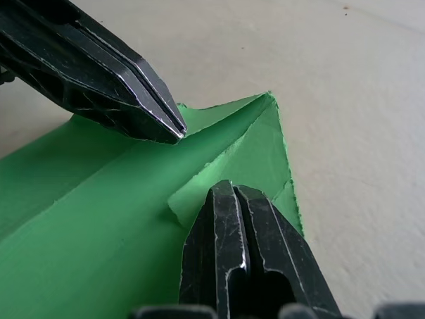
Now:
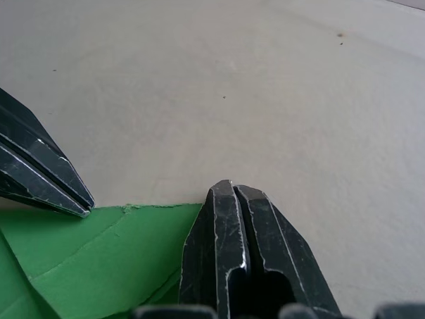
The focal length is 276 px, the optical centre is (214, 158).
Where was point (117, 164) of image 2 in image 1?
hidden
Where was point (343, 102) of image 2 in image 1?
[342, 56]
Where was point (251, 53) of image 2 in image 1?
[268, 18]
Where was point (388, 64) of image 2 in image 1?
[384, 30]
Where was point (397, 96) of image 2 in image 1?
[388, 54]
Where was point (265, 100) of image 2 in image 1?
[277, 52]
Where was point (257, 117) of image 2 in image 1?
[269, 63]
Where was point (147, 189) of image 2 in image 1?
hidden
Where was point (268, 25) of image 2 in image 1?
out of view
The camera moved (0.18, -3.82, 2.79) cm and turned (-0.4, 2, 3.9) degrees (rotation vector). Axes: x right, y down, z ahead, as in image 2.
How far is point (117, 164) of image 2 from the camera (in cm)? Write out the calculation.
Match in image 1: hidden, so can't triangulate
Depth ≈ 11.9 cm
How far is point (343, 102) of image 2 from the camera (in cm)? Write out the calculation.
Match in image 1: (342, 56)
Lens distortion: small
Without the rotation = (342, 56) rotated by (0.4, -2, -3.9) degrees = (324, 47)
Shift in y = 47 - 102 = -55 px
Pixels from centre = 47 - 158 = -111 px
Depth = (focal length × move down - pixels from centre × move ahead) / shift = (276 × (-3.82) - (-111) × 2.79) / (-55) = (-1054.32 - (-309.69)) / (-55) = -744.63 / (-55) = 13.5 cm
